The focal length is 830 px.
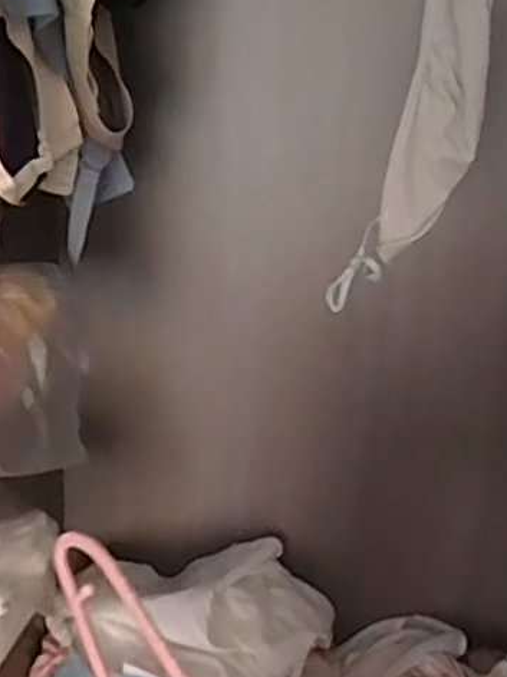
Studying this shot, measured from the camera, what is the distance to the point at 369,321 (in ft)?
3.42

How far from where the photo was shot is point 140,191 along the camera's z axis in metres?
1.00

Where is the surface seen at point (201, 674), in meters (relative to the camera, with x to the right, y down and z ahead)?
(-0.056, 0.367, 0.931)

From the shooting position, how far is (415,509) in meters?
1.11

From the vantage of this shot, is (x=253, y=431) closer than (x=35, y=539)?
No

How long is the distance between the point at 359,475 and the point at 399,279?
27.6 centimetres

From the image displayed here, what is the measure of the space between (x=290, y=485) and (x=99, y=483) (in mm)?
254

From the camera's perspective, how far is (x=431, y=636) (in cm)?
107.2

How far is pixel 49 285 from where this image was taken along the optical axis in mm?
733

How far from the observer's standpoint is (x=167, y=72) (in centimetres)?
96.5

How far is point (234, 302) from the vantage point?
41.65 inches

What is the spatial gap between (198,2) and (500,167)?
0.43 m

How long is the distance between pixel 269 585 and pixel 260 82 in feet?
1.98

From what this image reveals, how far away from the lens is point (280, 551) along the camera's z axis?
108.8 cm

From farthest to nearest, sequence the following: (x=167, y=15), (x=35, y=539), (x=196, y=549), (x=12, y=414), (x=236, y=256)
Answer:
1. (x=196, y=549)
2. (x=236, y=256)
3. (x=167, y=15)
4. (x=35, y=539)
5. (x=12, y=414)

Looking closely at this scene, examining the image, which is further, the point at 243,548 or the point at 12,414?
the point at 243,548

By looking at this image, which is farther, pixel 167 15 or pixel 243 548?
pixel 243 548

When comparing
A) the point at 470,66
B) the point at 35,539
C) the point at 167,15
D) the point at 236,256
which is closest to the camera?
the point at 470,66

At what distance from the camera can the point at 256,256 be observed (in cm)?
103.1

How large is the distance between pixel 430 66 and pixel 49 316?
38.4cm

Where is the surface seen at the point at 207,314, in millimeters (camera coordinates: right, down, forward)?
(-59, -32, 1067)

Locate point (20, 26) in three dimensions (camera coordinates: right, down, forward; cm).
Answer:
(-17.8, -23.8, 62.8)

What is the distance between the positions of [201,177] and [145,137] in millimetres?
82
